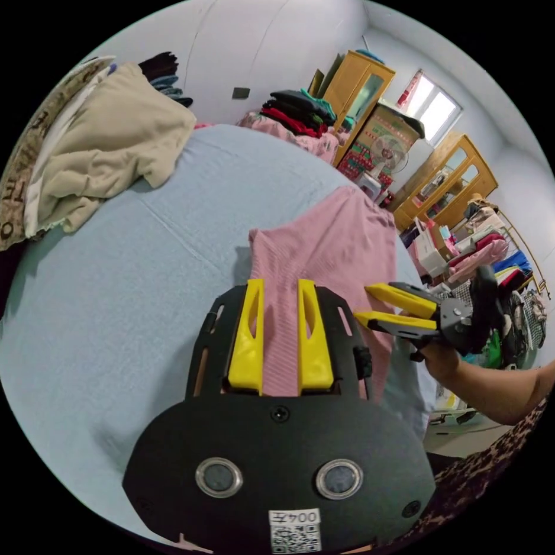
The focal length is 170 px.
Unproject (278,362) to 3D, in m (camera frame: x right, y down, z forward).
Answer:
(0.001, 0.101, 0.182)

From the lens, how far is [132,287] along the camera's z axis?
0.182m

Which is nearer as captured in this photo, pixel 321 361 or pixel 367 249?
pixel 321 361

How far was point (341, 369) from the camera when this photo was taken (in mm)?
64

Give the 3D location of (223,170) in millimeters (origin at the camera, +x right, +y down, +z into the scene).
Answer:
(-134, -270, 359)

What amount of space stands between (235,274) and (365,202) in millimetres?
430

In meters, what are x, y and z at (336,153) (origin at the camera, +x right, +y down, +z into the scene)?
(0.925, -1.956, 2.123)

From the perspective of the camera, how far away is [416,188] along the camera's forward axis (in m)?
2.070

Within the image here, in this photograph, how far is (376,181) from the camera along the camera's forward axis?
1.836m

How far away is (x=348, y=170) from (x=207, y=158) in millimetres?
2647

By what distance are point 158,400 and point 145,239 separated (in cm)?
23.4

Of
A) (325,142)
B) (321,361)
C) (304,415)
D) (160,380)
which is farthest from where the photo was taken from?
(325,142)

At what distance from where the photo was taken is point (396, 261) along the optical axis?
1.317 ft

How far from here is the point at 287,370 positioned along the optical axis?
0.590 ft

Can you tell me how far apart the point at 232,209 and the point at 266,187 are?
4.87 inches

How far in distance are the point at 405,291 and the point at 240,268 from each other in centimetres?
29.1

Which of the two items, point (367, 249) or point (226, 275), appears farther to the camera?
point (367, 249)

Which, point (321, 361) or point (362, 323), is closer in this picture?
point (321, 361)

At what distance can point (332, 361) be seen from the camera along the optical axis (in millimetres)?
68

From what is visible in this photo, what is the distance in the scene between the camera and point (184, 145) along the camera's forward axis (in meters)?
0.336

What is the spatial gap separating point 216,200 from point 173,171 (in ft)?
0.535

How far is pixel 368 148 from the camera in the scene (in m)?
1.821

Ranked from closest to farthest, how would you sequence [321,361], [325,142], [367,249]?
[321,361], [367,249], [325,142]
